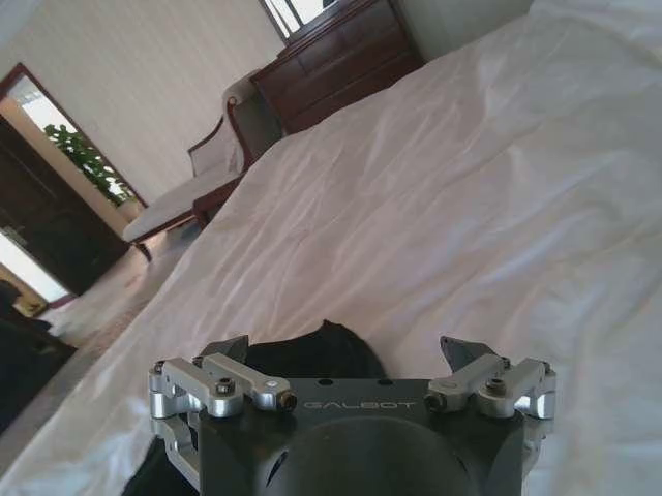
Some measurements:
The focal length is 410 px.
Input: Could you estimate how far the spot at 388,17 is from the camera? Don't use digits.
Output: two hundred fifty-seven centimetres
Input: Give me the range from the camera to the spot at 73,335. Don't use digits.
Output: three hundred forty centimetres
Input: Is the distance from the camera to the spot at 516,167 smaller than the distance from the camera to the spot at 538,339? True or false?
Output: false
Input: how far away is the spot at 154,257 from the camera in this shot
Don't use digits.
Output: three hundred ninety-four centimetres
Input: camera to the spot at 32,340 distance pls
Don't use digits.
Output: two hundred ninety-nine centimetres
